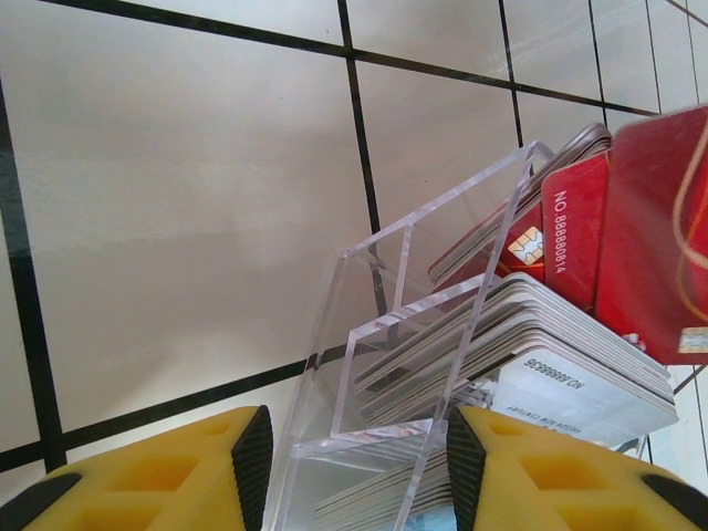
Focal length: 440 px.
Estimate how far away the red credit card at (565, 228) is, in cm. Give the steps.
True size: about 1.3 cm
Edges: (543, 226), (599, 232)
Apparent size = sqrt((599 - 543)^2 + (232 - 226)^2) = 56 px
Distance = focal length * true size / apparent size = 440 * 1.3 / 56 = 10.2 cm
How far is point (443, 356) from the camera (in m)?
0.099
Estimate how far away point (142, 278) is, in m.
0.106
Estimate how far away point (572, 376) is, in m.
0.101
